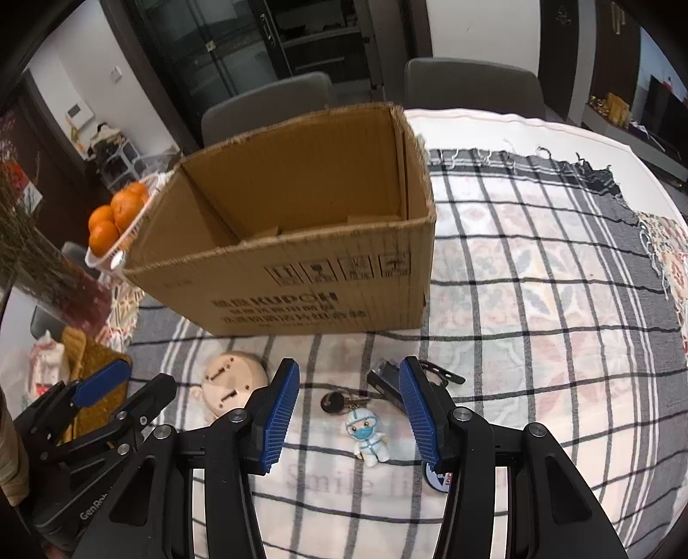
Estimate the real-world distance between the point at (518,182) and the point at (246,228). 397 millimetres.
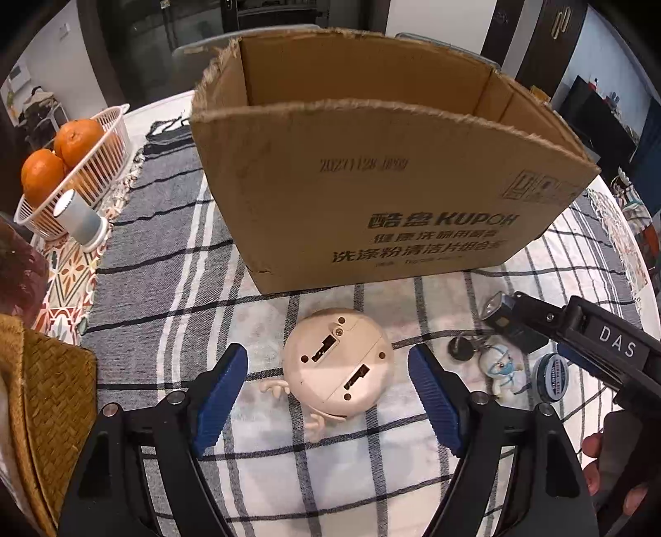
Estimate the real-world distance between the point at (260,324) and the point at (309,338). 54 millimetres.
